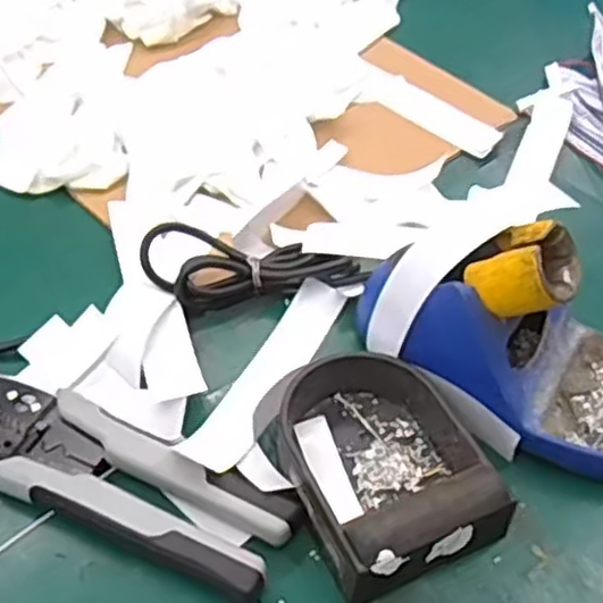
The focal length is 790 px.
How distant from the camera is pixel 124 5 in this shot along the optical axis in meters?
0.58

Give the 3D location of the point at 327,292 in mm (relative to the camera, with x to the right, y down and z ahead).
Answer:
(14, -5, 418)

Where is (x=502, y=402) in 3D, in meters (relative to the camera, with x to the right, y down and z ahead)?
(0.089, 0.045, 0.344)

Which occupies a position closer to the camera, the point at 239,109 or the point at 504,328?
the point at 504,328

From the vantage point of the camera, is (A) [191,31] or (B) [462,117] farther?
(A) [191,31]

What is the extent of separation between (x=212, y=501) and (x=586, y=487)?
0.17m

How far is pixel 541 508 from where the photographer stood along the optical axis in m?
0.34

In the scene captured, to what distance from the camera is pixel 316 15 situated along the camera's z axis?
590 millimetres

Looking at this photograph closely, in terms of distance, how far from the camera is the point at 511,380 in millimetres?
348

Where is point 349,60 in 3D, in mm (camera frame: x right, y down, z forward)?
(33, -166, 551)

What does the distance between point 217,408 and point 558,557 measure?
0.17 meters

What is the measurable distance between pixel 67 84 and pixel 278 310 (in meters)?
0.23

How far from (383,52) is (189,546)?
1.276ft

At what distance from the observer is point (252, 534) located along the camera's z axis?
1.072ft

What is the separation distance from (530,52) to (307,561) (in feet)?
1.44

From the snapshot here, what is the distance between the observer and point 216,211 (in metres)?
0.46

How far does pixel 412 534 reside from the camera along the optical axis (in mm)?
297

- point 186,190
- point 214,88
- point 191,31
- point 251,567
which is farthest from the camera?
point 191,31

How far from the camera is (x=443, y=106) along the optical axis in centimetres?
53.1

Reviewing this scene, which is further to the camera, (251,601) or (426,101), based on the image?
(426,101)

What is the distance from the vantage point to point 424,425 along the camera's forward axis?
0.36m

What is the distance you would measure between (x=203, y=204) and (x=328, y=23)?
0.693 ft

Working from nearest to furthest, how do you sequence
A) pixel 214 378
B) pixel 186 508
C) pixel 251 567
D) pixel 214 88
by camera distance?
pixel 251 567 → pixel 186 508 → pixel 214 378 → pixel 214 88
